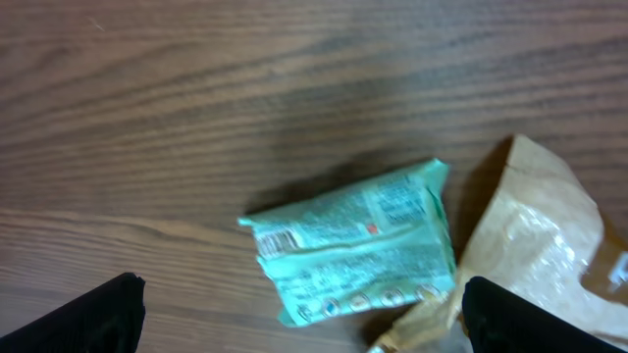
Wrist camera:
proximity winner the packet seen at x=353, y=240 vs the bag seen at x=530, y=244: The bag.
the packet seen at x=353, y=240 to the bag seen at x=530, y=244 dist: 8.4 centimeters.
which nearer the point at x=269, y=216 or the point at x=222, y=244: The point at x=269, y=216.
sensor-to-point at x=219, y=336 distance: 24.8 centimeters.
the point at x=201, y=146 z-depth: 20.8 centimeters.
